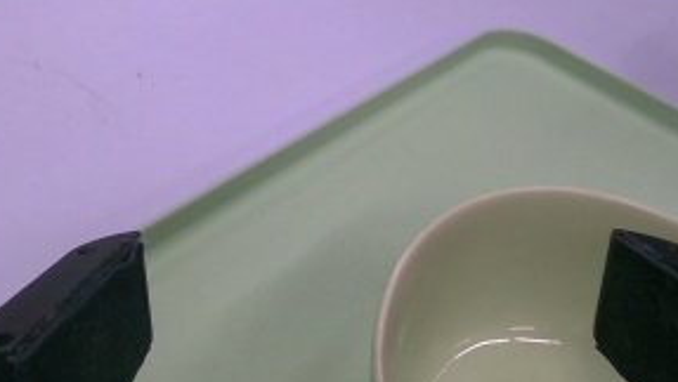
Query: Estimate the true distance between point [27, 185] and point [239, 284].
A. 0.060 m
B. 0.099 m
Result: B.
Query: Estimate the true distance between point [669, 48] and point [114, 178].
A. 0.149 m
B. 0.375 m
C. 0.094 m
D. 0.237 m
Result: B.
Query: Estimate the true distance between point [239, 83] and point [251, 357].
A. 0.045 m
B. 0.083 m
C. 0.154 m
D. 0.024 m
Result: C.
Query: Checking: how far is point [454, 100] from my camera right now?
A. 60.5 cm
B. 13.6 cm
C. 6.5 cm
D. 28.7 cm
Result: D.
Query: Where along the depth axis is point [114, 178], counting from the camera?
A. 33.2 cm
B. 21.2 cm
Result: B.
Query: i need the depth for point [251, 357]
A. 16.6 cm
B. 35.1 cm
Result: A.
